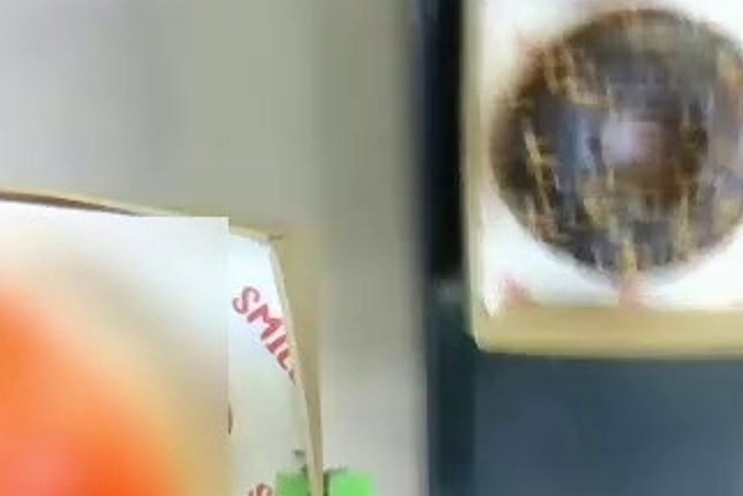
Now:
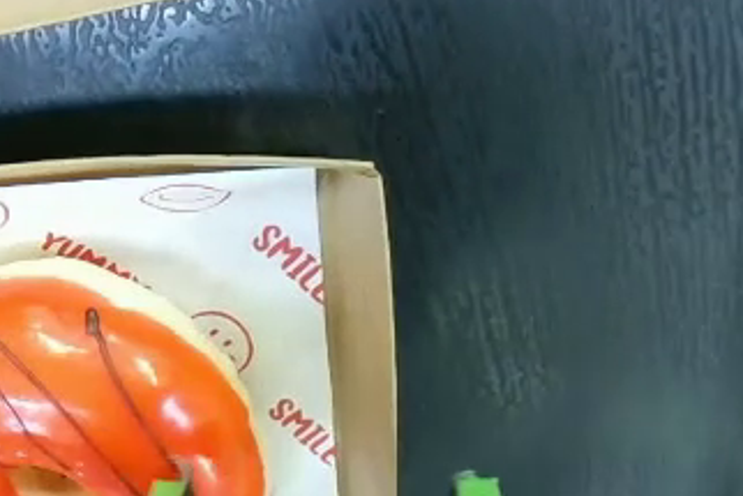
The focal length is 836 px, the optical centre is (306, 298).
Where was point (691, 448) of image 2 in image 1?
out of view
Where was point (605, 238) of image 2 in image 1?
out of view
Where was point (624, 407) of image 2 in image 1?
out of view
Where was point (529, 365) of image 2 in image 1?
out of view
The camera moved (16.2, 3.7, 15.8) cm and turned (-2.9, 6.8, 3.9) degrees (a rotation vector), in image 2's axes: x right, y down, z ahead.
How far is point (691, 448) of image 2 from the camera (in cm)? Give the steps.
Same point in image 1: out of view, so can't triangulate
Depth by eye ≈ 20.9 cm
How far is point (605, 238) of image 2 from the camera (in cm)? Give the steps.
Same point in image 1: out of view, so can't triangulate
Depth by eye ≈ 18.1 cm
